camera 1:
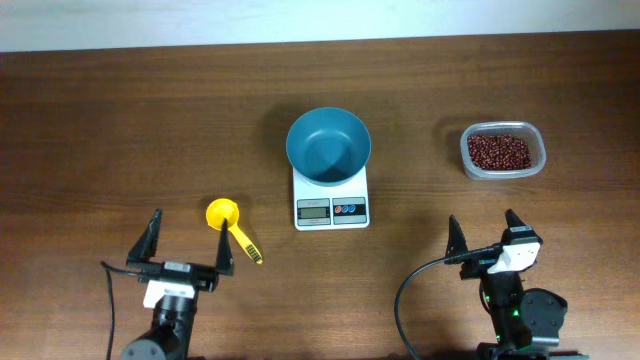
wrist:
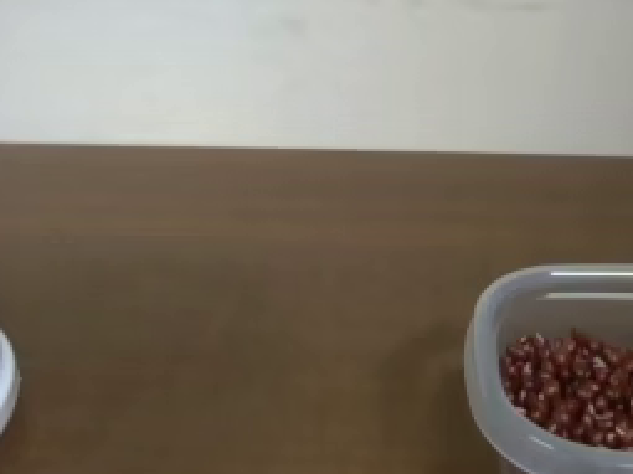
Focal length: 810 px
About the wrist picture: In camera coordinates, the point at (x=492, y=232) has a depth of 20.3 in.
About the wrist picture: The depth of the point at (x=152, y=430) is 14.4 in.
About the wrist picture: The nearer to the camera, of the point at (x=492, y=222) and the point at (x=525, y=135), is the point at (x=492, y=222).
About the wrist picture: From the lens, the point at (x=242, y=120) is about 25.1 in away.
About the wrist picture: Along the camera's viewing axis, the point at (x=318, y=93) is 24.3 in out.
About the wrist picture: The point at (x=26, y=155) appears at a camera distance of 25.4 in.
